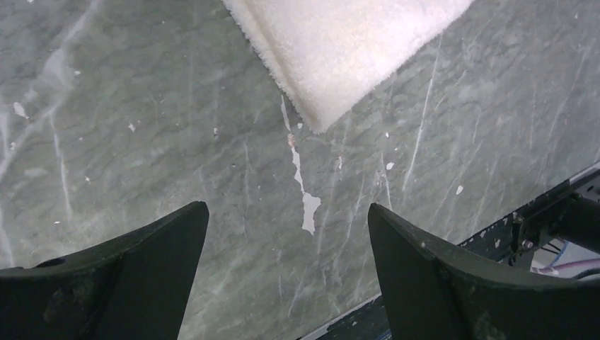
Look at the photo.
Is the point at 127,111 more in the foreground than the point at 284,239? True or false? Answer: true
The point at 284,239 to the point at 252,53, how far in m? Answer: 0.138
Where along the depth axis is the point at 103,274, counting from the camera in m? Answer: 0.071
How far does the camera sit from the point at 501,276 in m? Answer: 0.062
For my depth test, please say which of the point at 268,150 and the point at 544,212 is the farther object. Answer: point at 544,212
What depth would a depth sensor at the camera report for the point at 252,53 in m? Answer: 0.188
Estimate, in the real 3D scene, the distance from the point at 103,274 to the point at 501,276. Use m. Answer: 0.088
